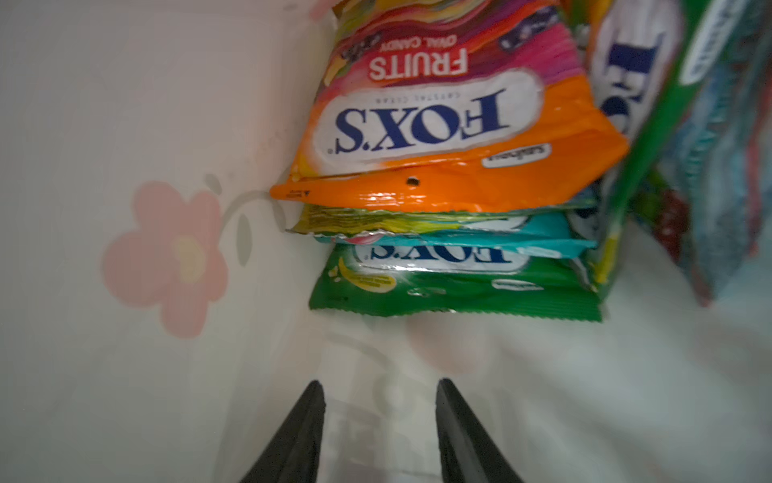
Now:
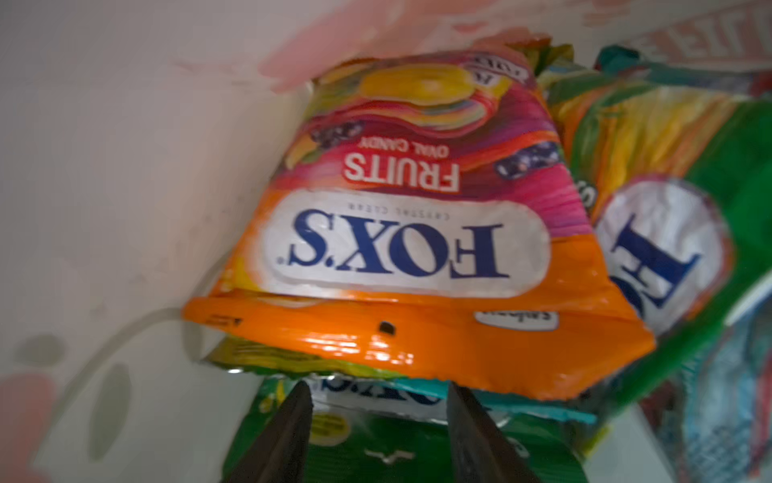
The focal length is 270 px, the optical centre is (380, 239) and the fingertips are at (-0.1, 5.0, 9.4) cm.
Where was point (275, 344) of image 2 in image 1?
[334, 206]
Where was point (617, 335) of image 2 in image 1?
[596, 147]
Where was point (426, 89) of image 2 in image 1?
out of view
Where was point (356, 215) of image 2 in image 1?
[382, 107]
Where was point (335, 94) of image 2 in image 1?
[356, 16]
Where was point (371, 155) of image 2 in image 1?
[390, 57]
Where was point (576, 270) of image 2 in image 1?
[564, 105]
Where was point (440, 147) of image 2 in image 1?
[449, 37]
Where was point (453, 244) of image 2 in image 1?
[463, 114]
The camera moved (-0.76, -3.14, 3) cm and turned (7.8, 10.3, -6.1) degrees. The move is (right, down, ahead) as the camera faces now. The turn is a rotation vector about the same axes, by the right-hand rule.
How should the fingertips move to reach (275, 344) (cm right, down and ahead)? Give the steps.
Match in image 1: (334, 206)
Lens distortion: small, but non-square pixels can throw off triangulation
Estimated depth ~ 8.2 cm
Right of the camera ~ -3.2 cm
Down from the camera ~ 3.0 cm
From the fingertips = (right, down, depth) - fingertips = (-3.2, 3.0, 8.2) - (-0.1, 5.0, 9.4) = (-3.1, -2.0, -1.2) cm
Between the fingers? no
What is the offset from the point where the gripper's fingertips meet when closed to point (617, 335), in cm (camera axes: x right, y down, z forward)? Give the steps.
Match in image 1: (596, 147)
Lens distortion: small, but non-square pixels can throw off triangulation
Estimated depth ~ 7.3 cm
Right of the camera ~ 6.5 cm
Down from the camera ~ 2.4 cm
From the fingertips = (right, down, depth) - fingertips = (6.5, 2.4, 7.3) - (-0.1, 5.0, 9.4) = (6.6, -2.6, -2.1) cm
Between the fingers? no
